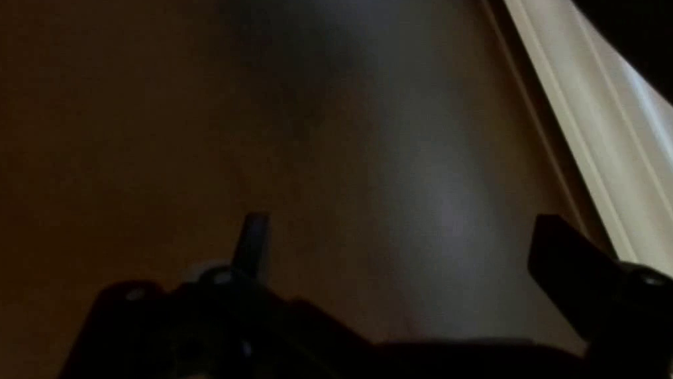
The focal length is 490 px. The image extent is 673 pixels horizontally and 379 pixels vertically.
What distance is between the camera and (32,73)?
236 millimetres

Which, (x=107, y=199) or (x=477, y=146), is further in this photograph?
(x=477, y=146)

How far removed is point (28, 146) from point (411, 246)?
0.699ft

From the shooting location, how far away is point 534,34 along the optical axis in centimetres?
37.7

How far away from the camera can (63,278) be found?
21.4 centimetres

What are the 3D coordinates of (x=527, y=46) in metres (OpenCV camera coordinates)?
(0.147, -0.111, 0.383)

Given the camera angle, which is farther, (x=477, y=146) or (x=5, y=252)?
(x=477, y=146)

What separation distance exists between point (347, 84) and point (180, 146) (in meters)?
0.116

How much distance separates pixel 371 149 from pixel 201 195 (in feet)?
0.365

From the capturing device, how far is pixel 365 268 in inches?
11.01

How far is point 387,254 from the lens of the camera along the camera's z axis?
11.36 inches

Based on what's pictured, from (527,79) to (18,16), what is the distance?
1.125 ft

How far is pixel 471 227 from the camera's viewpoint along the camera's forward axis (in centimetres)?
32.0

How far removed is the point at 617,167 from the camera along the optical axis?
0.349 meters

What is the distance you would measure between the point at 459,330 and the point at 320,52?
0.629ft

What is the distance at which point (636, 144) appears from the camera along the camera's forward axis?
13.30 inches

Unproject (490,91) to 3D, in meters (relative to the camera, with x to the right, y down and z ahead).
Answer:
(0.113, -0.073, 0.366)

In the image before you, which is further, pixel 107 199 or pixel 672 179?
pixel 672 179

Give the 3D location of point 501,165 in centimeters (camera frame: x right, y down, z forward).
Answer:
(11.5, -1.7, 34.8)

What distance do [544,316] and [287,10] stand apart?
25.9 cm

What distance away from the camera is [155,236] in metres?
0.236
